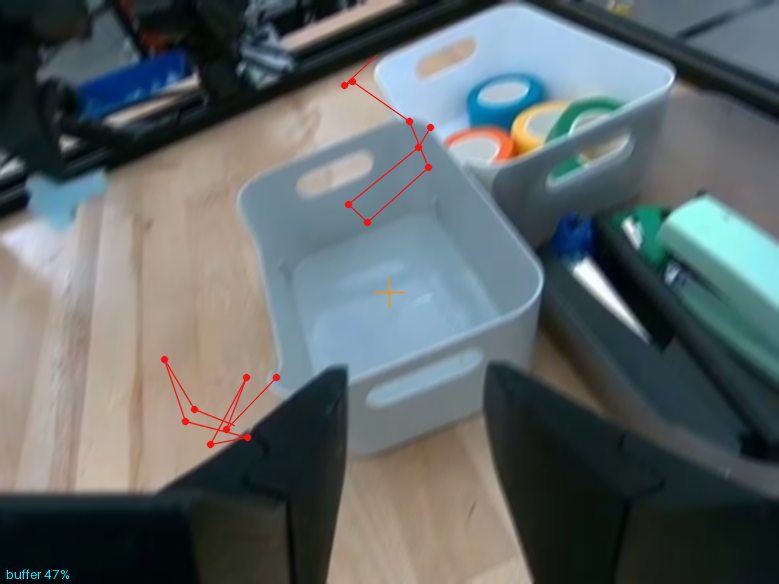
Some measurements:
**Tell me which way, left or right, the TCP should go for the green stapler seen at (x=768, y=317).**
right

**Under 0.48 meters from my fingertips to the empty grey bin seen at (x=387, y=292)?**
yes

